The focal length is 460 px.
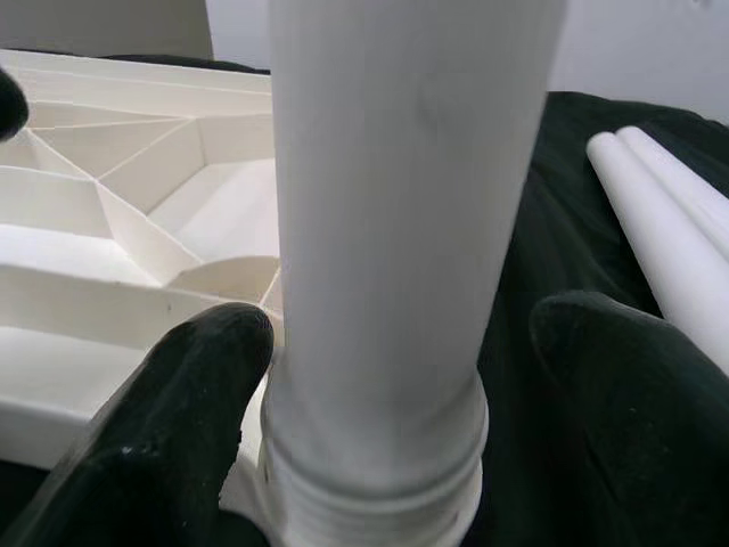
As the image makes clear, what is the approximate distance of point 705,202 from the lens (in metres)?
0.243

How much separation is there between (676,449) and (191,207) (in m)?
0.283

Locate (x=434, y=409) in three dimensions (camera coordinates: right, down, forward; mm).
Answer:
(13, 26, 84)

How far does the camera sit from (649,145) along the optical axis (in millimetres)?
318

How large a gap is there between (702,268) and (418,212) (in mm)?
189

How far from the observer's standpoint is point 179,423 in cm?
6.0

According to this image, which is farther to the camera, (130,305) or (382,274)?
(130,305)

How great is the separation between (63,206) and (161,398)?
0.223 meters

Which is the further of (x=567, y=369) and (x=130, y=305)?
(x=130, y=305)

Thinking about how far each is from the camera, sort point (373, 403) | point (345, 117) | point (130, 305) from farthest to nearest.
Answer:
point (130, 305) → point (373, 403) → point (345, 117)

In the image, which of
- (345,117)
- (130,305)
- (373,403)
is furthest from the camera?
(130,305)

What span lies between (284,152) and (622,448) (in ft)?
0.225

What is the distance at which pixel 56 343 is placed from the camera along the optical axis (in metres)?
0.183

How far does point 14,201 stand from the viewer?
23.8cm

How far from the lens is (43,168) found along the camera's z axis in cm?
27.1

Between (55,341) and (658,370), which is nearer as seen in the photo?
(658,370)

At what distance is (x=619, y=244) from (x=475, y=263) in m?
0.223

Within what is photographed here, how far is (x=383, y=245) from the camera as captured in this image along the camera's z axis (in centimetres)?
6.4

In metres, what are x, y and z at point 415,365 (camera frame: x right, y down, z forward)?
(0.008, 0.016, 0.077)

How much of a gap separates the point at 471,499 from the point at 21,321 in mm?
189

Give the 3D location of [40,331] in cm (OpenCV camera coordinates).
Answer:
(-13.4, 2.7, 18.8)

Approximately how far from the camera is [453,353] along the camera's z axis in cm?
8.2

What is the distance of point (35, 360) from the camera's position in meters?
0.175
